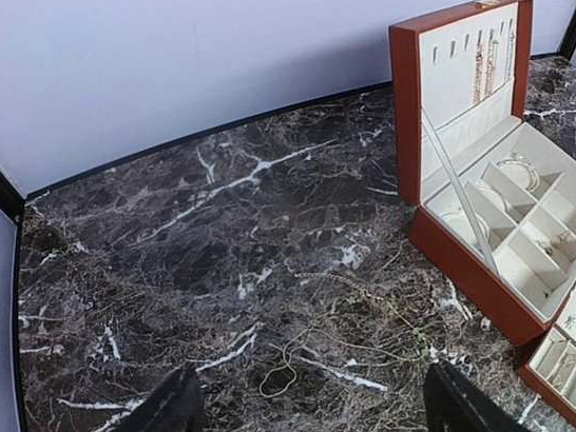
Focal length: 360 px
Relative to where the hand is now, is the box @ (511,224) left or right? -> right
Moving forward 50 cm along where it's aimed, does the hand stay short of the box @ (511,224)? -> No.
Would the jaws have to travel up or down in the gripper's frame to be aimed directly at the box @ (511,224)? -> Down.
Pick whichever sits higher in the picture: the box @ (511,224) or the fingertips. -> The box @ (511,224).
